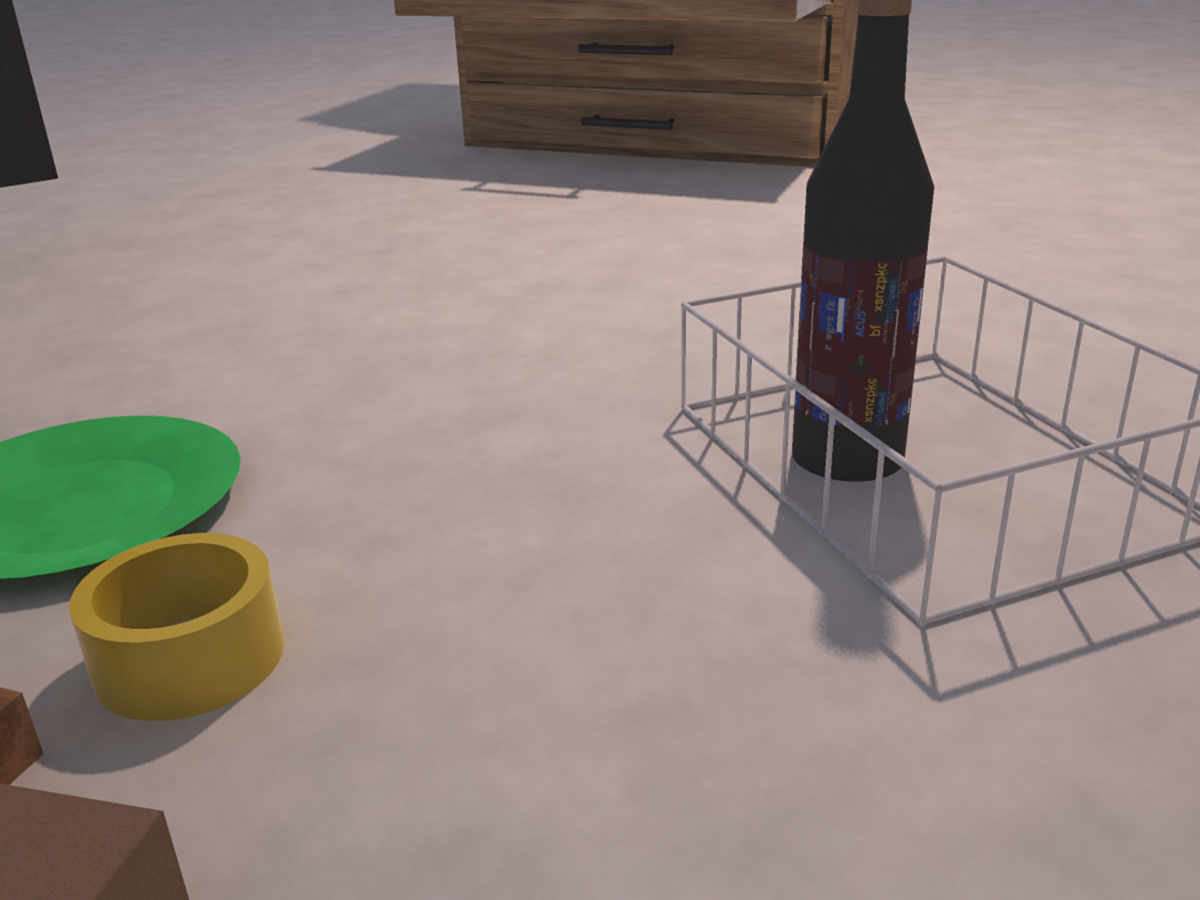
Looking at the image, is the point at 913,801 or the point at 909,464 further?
the point at 909,464

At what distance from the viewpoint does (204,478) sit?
2.417 feet

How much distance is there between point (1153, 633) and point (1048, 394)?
29.6 cm

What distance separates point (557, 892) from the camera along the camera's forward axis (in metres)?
0.444

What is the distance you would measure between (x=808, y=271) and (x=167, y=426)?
1.528 feet

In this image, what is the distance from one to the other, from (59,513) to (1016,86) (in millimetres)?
1759

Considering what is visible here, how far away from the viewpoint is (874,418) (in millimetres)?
707

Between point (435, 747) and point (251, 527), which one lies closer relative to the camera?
point (435, 747)

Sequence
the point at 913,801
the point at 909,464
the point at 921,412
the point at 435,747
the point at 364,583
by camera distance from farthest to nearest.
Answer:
the point at 921,412
the point at 364,583
the point at 909,464
the point at 435,747
the point at 913,801

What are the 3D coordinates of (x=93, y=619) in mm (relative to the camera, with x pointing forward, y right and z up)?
(537, -245, -82)

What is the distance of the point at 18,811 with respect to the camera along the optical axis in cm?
41.3

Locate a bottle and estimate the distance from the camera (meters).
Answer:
[864, 261], 0.659 meters

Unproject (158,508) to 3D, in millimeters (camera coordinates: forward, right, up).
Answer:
(718, -286, -38)

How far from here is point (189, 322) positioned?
1031mm

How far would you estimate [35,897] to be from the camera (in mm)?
377

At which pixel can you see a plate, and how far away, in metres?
(105, 488), 0.744 metres

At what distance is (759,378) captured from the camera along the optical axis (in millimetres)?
878

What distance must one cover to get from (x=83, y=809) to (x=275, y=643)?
16.8cm

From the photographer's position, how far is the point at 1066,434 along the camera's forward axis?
777mm
